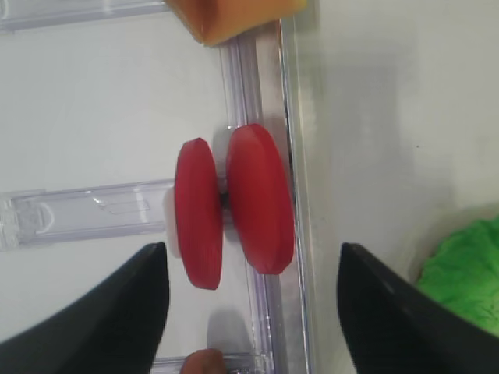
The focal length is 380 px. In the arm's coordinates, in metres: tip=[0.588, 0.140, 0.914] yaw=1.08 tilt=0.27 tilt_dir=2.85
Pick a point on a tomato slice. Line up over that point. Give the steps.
Tomato slice: pixel (198, 208)
Where the gripper would land: (258, 218)
Error right in the picture ~ -0.027 m
Error up in the picture ~ 0.005 m
Picture right, in the arm's axes = (cos(yaw), sin(yaw)) = (cos(1.08), sin(1.08)) = (0.471, 0.882)
Picture up, in the arm's axes = (-sin(yaw), cos(yaw)) = (-0.882, 0.471)
Move = error right * picture right + error up * picture up = -0.027 * (0.471, 0.882) + 0.005 * (-0.882, 0.471) = (-0.017, -0.021) m
Goal = tip + move = (0.588, 0.140) + (-0.017, -0.021) = (0.571, 0.119) m
Distance to move = sqrt((-0.017)**2 + (-0.021)**2) = 0.027 m
Lined up before the move (within 0.02 m)? 0.027 >= 0.02, so no
